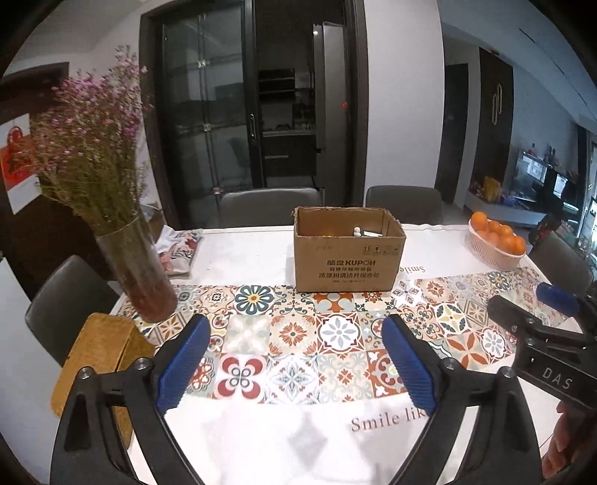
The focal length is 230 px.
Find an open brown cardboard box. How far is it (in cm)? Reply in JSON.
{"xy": [349, 257], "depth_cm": 46.5}
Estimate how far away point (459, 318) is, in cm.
42.7
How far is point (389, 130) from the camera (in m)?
1.293
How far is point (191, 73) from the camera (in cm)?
112.0
